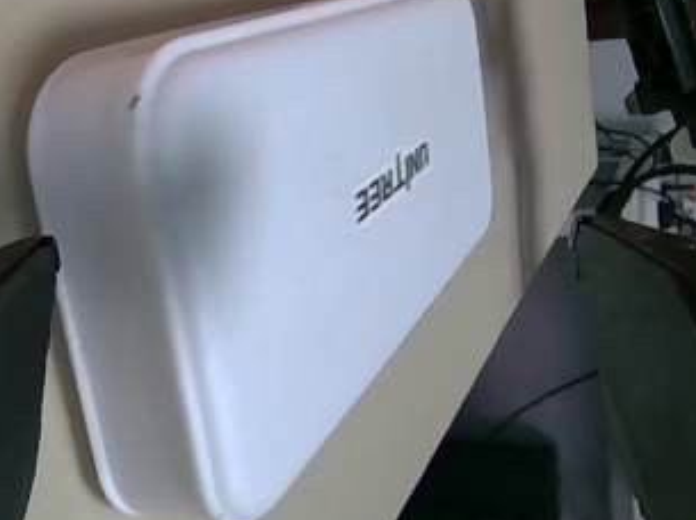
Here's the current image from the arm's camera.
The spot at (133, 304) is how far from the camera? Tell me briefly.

The distance from the camera to the spot at (133, 304) is 0.143 m.

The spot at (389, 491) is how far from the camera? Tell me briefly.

The distance from the camera to the spot at (389, 491) is 0.309 m.

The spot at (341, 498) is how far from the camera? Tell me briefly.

The distance from the camera to the spot at (341, 498) is 0.269 m.

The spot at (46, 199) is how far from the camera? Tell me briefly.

The distance from the camera to the spot at (46, 199) is 0.141 m.

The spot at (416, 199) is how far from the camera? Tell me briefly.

The distance from the camera to the spot at (416, 199) is 0.239 m.

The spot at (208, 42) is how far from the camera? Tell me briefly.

The distance from the camera to the spot at (208, 42) is 0.150 m.

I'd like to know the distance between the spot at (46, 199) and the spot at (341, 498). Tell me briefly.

The 3D distance between the spot at (46, 199) and the spot at (341, 498) comes to 0.158 m.

